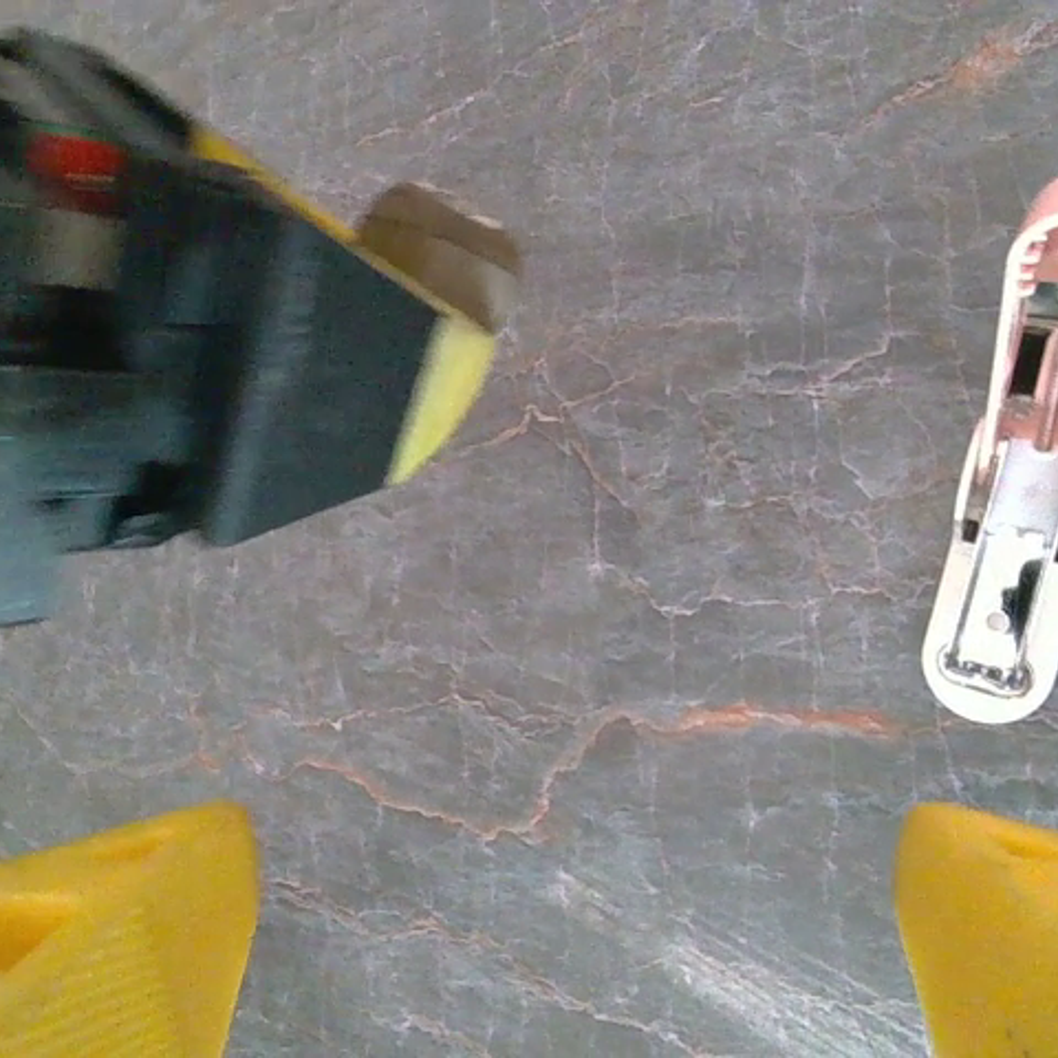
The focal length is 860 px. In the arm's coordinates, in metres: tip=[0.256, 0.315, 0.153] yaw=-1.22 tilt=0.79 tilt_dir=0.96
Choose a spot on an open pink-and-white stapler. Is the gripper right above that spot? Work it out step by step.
Open pink-and-white stapler: at (1039, 474)
Where the gripper would land: (854, 748)
Error right in the image ~ 0.046 m
Error up in the image ~ 0.059 m
Image right, in the arm's axes = (cos(yaw), sin(yaw)) = (cos(-1.22), sin(-1.22)) = (0.344, -0.939)
Image up, in the arm's axes = (-sin(yaw), cos(yaw)) = (0.939, 0.344)
Move = error right * image right + error up * image up = 0.046 * (0.344, -0.939) + 0.059 * (0.939, 0.344) = (0.071, -0.023) m
Target = tip + move = (0.256, 0.315) + (0.071, -0.023) = (0.327, 0.292) m
Length of the move = sqrt(0.071**2 + (-0.023)**2) = 0.075 m
Lined up (within 0.02 m)? 0.075 >= 0.02, so no
